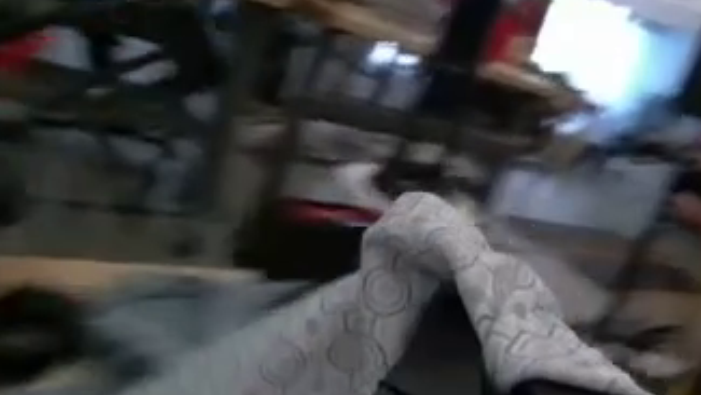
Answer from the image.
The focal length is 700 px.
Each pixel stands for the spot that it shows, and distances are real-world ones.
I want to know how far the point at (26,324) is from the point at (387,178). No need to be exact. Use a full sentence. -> The distance from the point at (26,324) to the point at (387,178) is 5 feet.
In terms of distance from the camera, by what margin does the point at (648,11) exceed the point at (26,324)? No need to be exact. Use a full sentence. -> The camera's distance to the point at (648,11) is greater than its distance to the point at (26,324) by 12 feet.
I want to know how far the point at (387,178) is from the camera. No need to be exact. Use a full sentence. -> Seen from the camera, the point at (387,178) lies at a depth of 6 feet.
